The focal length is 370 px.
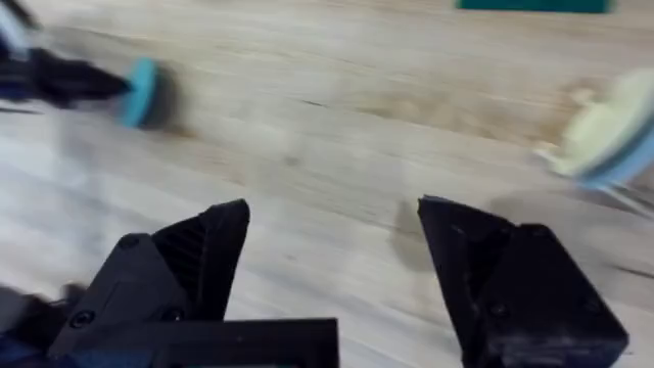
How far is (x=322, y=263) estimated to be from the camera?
0.49m

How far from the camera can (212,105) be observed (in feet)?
1.85

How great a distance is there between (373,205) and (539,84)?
0.24m

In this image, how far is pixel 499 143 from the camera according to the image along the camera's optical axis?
432 mm

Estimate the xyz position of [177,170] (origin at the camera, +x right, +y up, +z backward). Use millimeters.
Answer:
(-237, 13, -576)

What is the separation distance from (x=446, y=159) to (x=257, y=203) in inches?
10.28

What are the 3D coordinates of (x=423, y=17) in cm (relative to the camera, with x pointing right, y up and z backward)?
(11.6, 20.4, -47.3)

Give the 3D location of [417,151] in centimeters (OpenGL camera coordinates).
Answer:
(10.6, 3.3, -46.1)

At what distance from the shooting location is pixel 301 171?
1.667 feet

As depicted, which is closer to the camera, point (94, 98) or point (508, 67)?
point (508, 67)

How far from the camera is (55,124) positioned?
2.191 ft

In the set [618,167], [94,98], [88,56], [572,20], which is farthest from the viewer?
[88,56]

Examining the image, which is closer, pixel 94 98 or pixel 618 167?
pixel 618 167

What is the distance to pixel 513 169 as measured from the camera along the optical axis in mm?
424

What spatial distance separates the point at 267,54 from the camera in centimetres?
54.0

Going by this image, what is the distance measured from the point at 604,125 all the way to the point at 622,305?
0.613 feet

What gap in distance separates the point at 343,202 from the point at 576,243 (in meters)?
0.26

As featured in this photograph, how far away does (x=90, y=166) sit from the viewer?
0.64 metres

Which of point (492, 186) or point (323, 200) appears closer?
point (492, 186)

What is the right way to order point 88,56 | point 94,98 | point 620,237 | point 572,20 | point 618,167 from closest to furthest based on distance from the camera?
point 618,167
point 620,237
point 572,20
point 94,98
point 88,56

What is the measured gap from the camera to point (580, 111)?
408 mm

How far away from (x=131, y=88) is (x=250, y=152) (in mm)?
230

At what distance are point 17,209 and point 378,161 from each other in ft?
2.22
